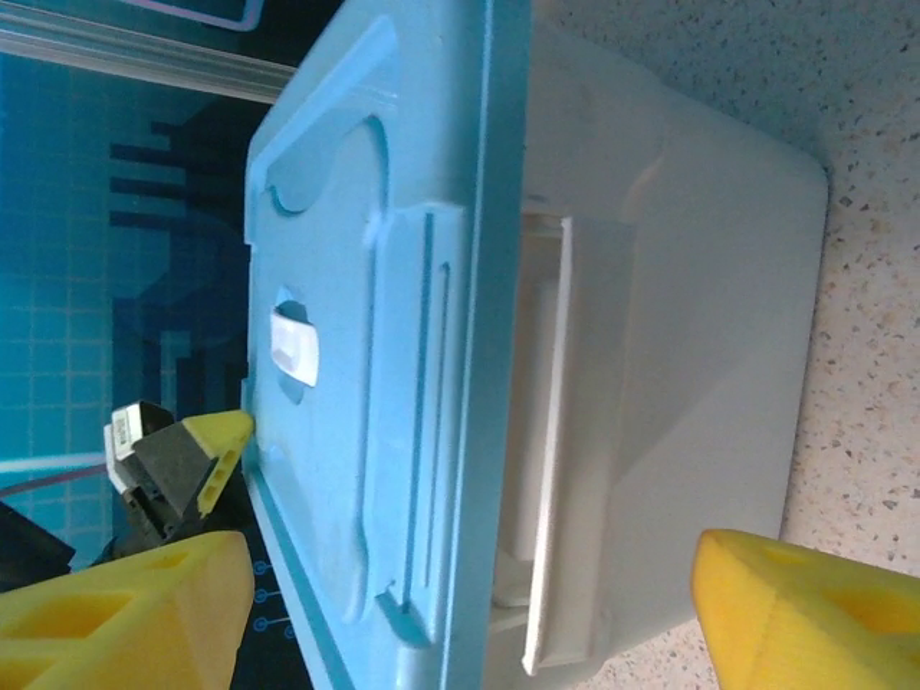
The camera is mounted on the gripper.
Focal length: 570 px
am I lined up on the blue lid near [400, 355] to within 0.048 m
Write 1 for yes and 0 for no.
1
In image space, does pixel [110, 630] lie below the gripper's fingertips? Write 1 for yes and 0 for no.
1.
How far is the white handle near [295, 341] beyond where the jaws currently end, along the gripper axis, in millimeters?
In the gripper's forward direction, the gap from the tips to the white handle near [295, 341] measures 149 mm.
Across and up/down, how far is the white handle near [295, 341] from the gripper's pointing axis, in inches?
Aligning the claw with the white handle near [295, 341] in the end effector's frame takes 2.9 in to the left and 1.2 in down.
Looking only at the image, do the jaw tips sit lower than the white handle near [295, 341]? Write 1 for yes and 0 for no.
1.
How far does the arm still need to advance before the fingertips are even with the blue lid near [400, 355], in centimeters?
Moving straight along its axis, the tool tip reaches the level of the blue lid near [400, 355] after 5.5 cm.
